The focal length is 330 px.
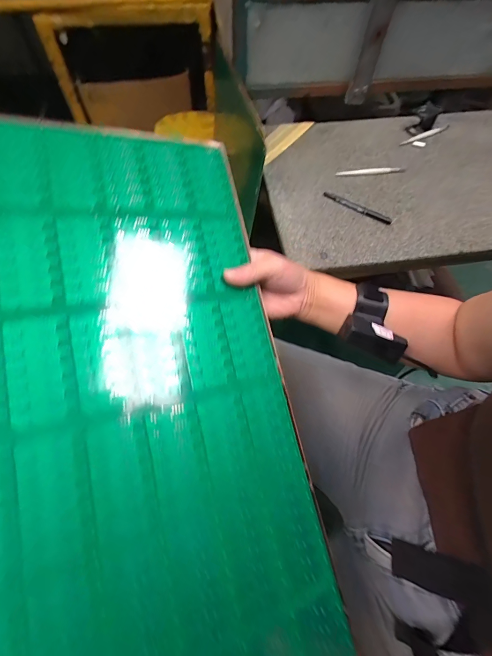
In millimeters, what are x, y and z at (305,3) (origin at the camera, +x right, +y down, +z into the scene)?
(112, -612, 625)

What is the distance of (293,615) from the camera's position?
0.871 ft

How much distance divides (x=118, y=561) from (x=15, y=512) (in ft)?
0.250

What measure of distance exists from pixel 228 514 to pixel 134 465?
87 millimetres

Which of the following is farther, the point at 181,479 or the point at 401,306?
the point at 401,306

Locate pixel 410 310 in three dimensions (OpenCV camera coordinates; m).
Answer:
(0.194, -0.021, 0.390)

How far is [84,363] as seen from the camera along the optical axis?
260mm

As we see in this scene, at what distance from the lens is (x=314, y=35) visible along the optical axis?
68.8 centimetres

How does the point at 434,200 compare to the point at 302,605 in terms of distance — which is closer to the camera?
the point at 302,605

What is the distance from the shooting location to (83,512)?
0.761ft

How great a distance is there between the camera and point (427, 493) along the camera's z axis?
1.107ft

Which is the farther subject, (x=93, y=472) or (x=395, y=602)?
(x=395, y=602)

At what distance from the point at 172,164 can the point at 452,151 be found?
2.451 ft

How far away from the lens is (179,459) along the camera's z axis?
0.873ft

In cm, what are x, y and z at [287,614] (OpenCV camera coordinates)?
(3.3, 22.9, 26.4)

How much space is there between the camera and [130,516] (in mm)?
241

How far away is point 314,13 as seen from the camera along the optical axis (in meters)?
0.647

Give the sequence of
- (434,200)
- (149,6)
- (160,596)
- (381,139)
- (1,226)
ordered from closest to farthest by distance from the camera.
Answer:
1. (160,596)
2. (1,226)
3. (434,200)
4. (381,139)
5. (149,6)

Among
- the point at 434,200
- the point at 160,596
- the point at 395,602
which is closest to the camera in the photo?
the point at 160,596

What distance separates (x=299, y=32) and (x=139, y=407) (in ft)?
2.609

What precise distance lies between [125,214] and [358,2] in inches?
27.63

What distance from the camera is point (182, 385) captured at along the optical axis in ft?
0.942

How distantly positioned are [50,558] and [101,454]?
0.220 feet
